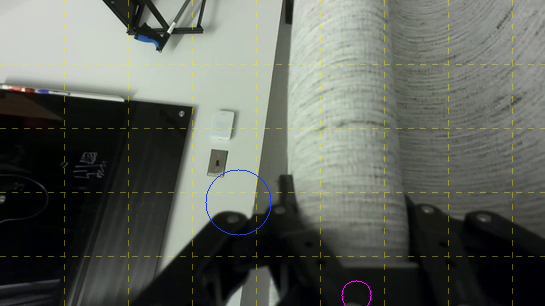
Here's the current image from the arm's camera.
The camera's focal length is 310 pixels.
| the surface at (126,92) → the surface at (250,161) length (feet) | 2 |
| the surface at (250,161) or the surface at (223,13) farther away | surface at (223,13) |
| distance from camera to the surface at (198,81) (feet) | 5 |
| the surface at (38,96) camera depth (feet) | 5 |
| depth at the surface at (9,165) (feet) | 4 |
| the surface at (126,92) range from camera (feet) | 5 |
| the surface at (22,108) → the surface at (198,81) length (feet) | 3 |
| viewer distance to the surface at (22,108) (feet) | 5 |
